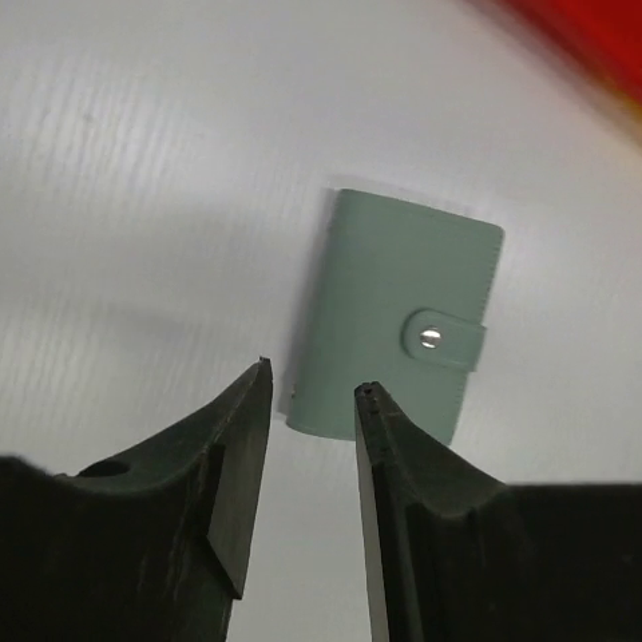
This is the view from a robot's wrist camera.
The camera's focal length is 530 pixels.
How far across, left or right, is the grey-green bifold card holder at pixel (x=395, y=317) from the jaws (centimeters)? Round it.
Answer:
3 to the right
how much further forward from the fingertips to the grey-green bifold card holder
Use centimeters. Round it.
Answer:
7
